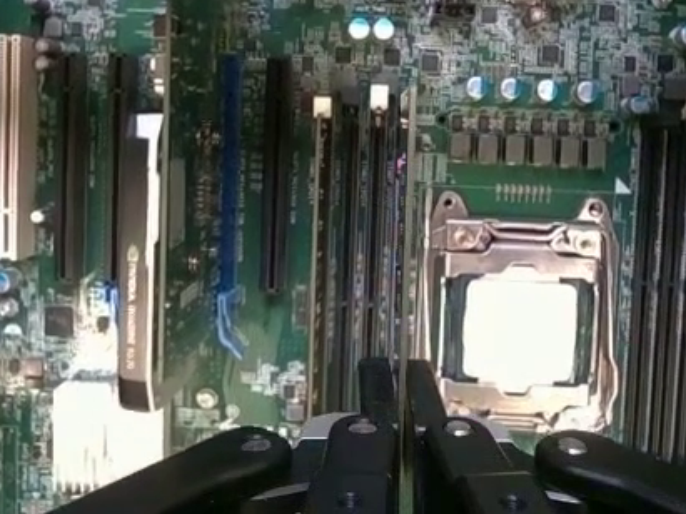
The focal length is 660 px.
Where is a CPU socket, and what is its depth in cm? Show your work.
Location: (519, 291)
Opposite edges: (516, 430), (526, 221)
Span in pixels = sqrt((526 - 516)^2 + (430 - 221)^2) = 209 px
Actual span: about 8.1 cm
Depth = focal length * actual span / span in pixels = 660 * 8.1 / 209 = 25.6 cm
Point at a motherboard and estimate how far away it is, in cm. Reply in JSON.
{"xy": [244, 174], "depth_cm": 25.9}
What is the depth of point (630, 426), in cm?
25.3
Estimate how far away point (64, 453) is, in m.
0.257
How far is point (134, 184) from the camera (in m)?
0.191
